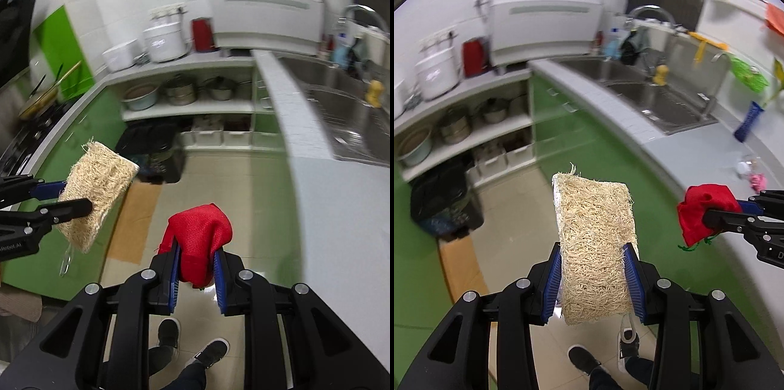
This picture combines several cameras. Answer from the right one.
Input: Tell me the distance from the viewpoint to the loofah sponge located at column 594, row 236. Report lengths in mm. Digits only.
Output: 110
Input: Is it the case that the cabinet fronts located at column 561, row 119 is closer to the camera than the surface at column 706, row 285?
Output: no
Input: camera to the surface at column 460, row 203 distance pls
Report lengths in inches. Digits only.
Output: 32.0
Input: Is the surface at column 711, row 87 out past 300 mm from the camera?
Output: yes
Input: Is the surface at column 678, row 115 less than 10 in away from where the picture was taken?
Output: no
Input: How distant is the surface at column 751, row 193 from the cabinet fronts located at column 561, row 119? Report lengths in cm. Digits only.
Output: 69.7
